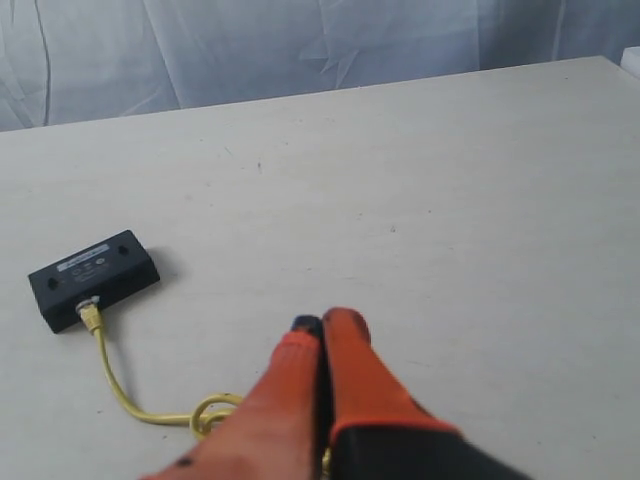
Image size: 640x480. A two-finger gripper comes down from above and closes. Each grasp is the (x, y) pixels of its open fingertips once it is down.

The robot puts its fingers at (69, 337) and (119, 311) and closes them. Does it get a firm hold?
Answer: Yes

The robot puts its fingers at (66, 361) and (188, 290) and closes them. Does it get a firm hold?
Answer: No

